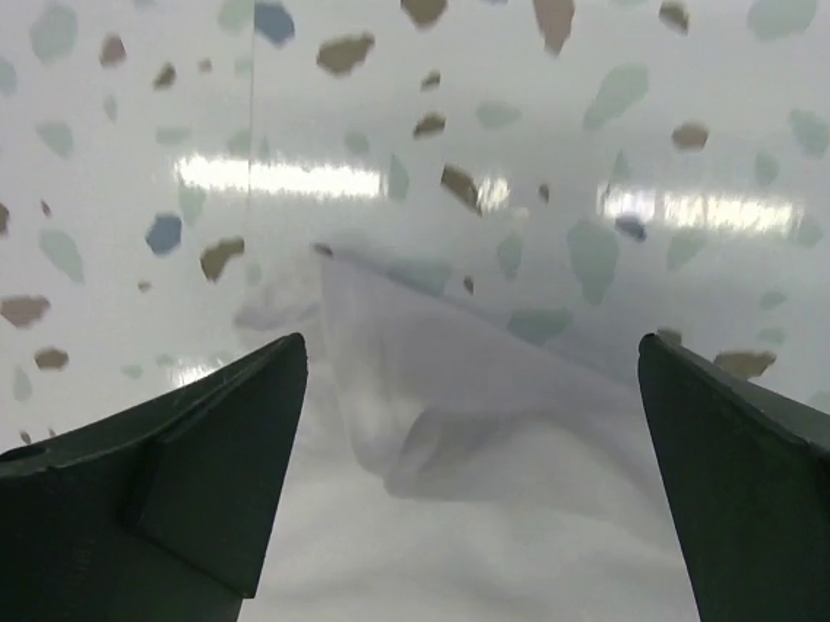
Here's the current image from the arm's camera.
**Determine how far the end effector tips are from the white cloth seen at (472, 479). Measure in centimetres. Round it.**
About 7cm

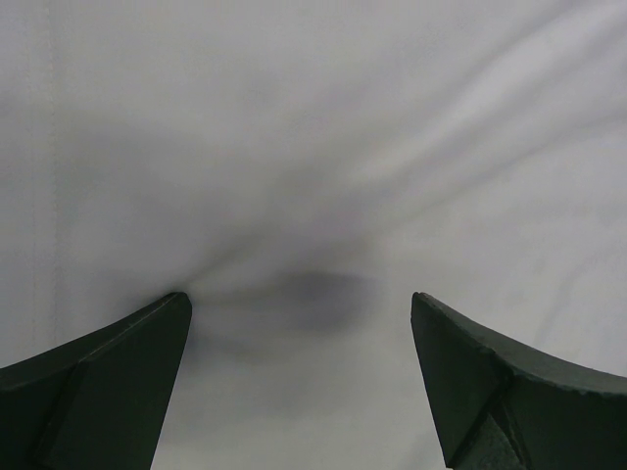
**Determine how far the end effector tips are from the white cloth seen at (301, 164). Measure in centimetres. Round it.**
About 5cm

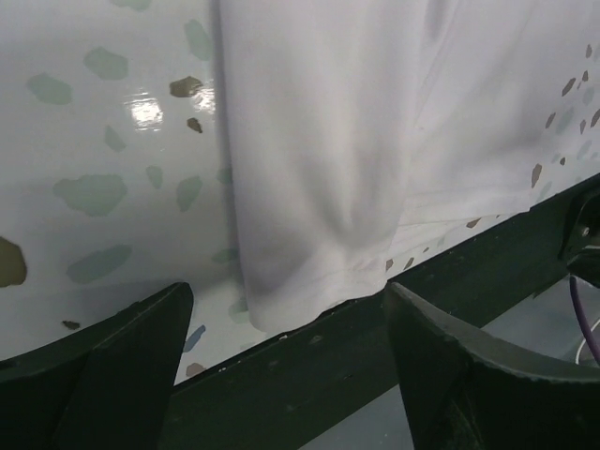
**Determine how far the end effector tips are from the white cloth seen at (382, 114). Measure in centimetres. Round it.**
About 9cm

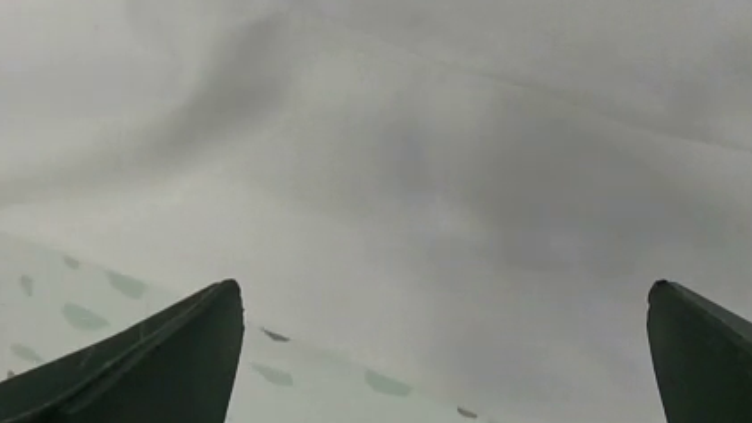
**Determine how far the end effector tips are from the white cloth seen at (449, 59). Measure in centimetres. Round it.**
About 7cm

